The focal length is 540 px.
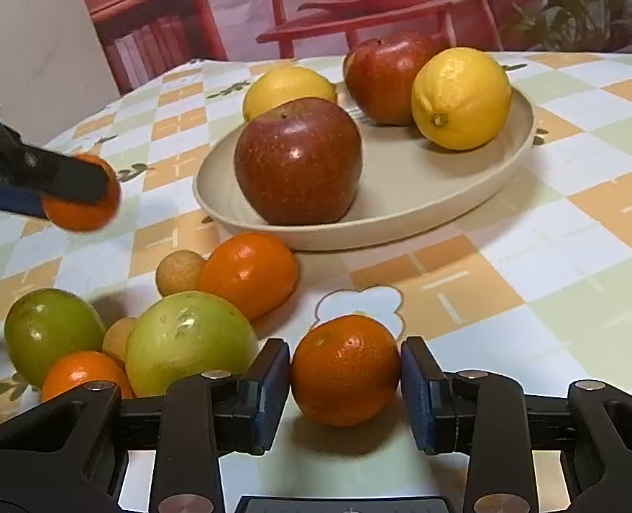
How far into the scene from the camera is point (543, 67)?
383 mm

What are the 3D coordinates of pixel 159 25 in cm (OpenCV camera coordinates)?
(-27.8, -40.0, 85.3)

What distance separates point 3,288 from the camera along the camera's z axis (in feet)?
1.04

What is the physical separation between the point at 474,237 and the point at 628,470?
0.589ft

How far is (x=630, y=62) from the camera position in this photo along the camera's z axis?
0.36 meters

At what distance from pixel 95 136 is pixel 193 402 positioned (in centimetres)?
51.8

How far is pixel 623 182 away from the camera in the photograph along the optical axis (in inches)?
9.13

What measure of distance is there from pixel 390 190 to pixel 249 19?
0.73m

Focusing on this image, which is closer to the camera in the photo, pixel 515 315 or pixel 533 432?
pixel 533 432

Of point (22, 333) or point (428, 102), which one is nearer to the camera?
point (22, 333)

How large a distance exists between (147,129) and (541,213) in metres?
0.39

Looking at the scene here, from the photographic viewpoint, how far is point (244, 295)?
21.2cm

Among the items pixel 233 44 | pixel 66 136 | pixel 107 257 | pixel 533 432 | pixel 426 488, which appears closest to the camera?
pixel 533 432

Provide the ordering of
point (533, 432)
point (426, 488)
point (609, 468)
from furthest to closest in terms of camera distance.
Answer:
point (426, 488) → point (533, 432) → point (609, 468)

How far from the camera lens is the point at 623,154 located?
0.828ft

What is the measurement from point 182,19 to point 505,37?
2.046ft

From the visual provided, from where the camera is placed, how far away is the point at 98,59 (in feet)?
3.73

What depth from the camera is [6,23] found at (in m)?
1.05

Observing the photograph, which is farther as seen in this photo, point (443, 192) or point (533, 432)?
point (443, 192)

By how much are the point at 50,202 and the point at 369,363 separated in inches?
6.21

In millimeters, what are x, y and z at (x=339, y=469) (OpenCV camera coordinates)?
(7, 66, 158)

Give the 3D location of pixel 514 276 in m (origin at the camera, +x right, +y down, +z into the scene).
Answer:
(0.079, 0.009, 0.206)

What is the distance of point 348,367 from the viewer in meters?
0.13
